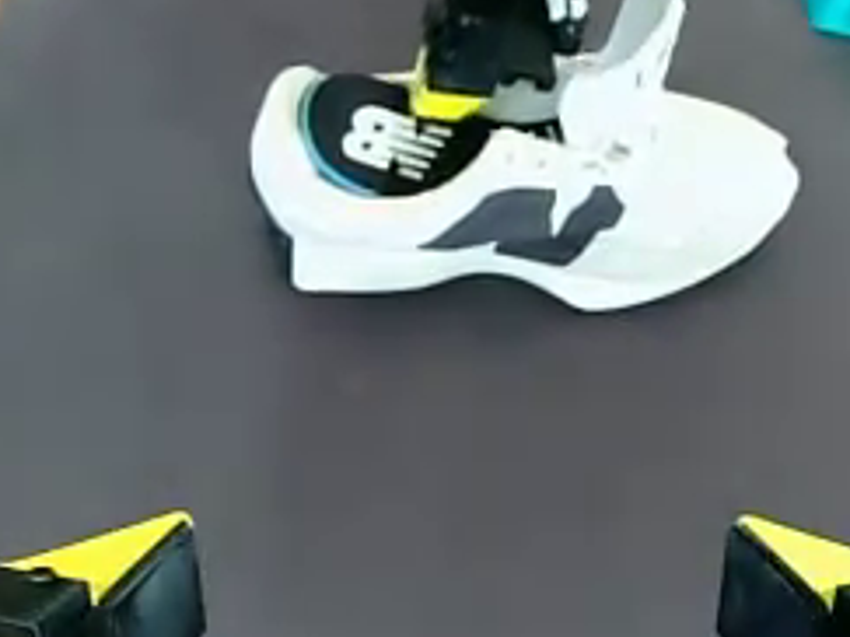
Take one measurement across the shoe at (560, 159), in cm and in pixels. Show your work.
True size ≈ 24.4 cm
Endpoints: (287, 236), (732, 112)
Size in pixels = √((732 − 287)² + (236 − 112)²) = 462 px
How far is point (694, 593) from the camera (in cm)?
33.5
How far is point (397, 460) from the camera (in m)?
0.361
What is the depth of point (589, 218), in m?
0.350
